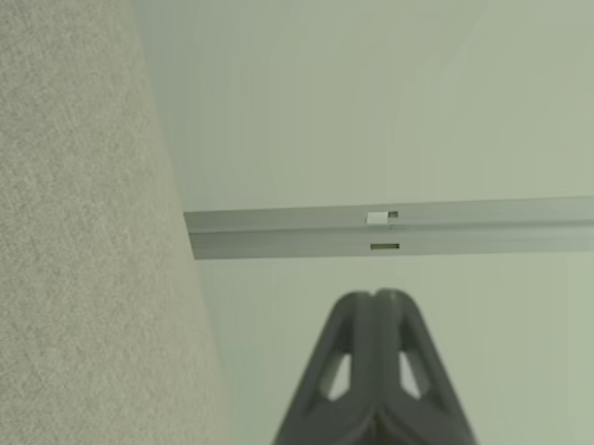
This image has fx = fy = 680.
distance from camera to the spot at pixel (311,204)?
30.5 inches
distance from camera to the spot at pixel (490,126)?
27.4 inches
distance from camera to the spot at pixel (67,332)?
11.3 inches
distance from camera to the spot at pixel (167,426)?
15.1 inches
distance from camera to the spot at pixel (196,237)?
32.4 inches
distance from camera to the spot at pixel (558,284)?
30.6 inches
